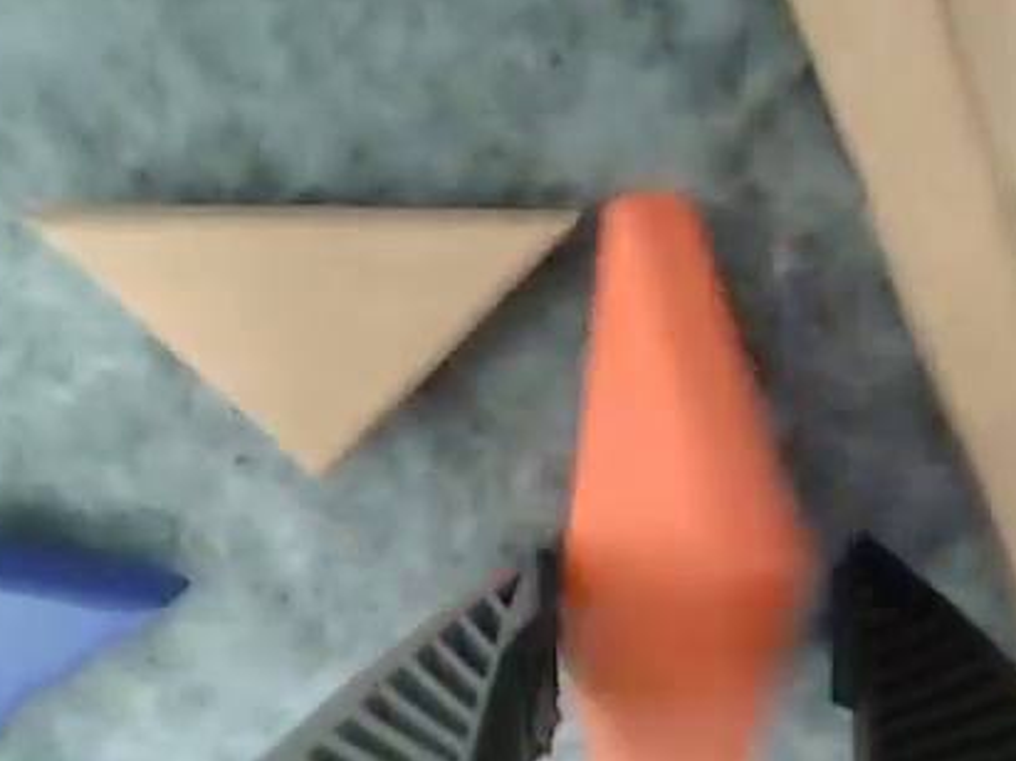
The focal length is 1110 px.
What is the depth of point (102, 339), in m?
0.11
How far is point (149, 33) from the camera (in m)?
0.10
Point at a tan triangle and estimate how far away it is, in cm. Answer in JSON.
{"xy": [310, 307], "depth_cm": 10.0}
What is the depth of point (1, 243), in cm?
10.8
